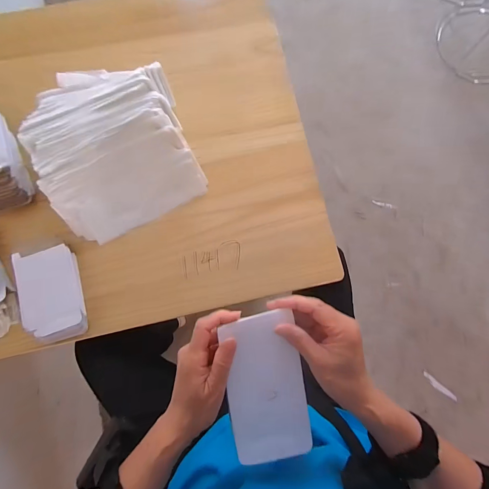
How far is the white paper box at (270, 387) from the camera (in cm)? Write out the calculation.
Edge pixels: (254, 315), (276, 460)
Real span: about 16.1 cm
Span in the image = sqrt((276 - 254)^2 + (460 - 315)^2) = 147 px
Focal length: about 300 px
Depth = focal length * real span / span in the image = 300 * 16.1 / 147 = 32.9 cm
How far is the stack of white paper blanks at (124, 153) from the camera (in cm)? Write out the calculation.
Edge pixels: (58, 72), (126, 233)
Real span: about 36.1 cm
Span in the image = sqrt((126 - 58)^2 + (233 - 72)^2) = 175 px
Depth = focal length * real span / span in the image = 300 * 36.1 / 175 = 61.9 cm
